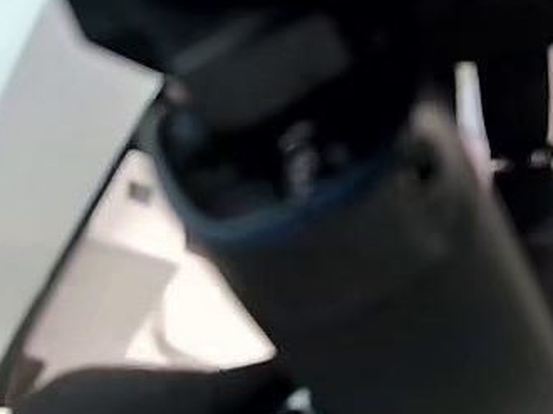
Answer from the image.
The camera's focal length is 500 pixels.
Compare the depth of point (545, 146) and point (279, 233); which is closer to the camera? Tell me briefly. Answer: Pretty sure it's point (279, 233).
What is the depth value of point (181, 151)? Tell me briefly. Answer: Somewhere near 7.1 centimetres.
Can you estimate how far point (545, 146) is from point (181, 151)? Tell me briefly. Answer: ~9.3 centimetres
